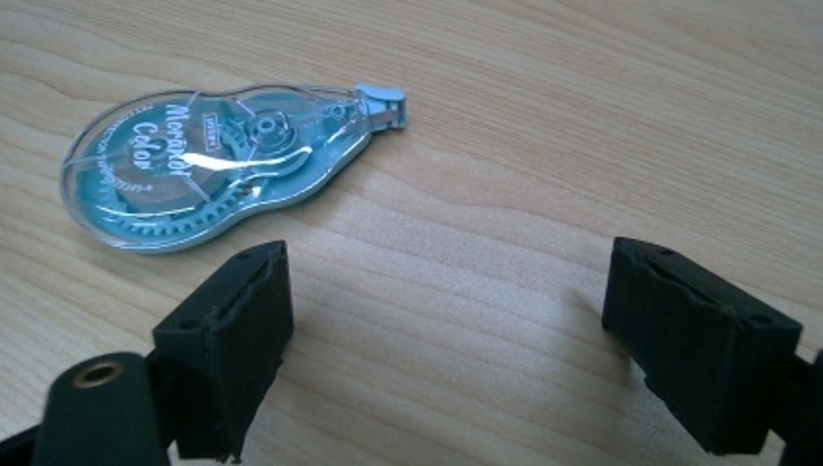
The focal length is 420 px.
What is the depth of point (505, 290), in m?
0.108
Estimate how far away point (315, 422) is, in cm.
9.4
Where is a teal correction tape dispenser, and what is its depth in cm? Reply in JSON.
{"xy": [193, 160], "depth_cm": 11.2}
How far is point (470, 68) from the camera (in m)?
0.149
